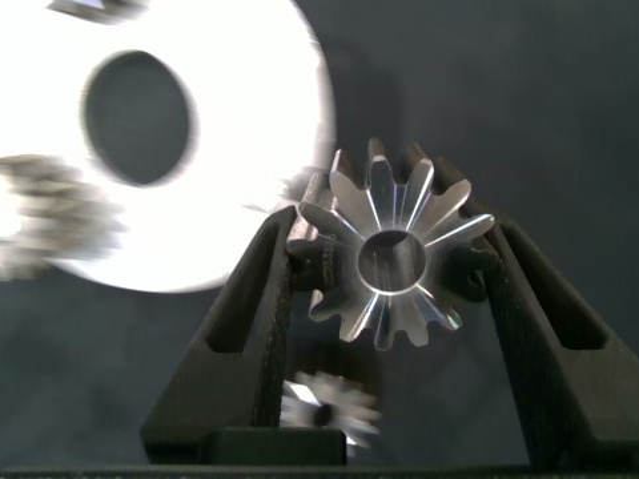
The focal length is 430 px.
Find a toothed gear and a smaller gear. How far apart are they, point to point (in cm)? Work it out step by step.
Toothed gear: pixel (382, 234), depth ≈ 10.2 cm
Smaller gear: pixel (326, 401), depth ≈ 17.7 cm
Offset across the image ≈ 6.9 cm
Depth offset = 17.7 - 10.2 = 7.5 cm
Straight-line distance = sqrt(offset across the image^2 + depth offset^2) = sqrt(6.9^2 + 7.5^2) = 10.2 cm
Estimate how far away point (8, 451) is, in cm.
21.4
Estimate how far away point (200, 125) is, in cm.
16.4
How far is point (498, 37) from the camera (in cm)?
15.8
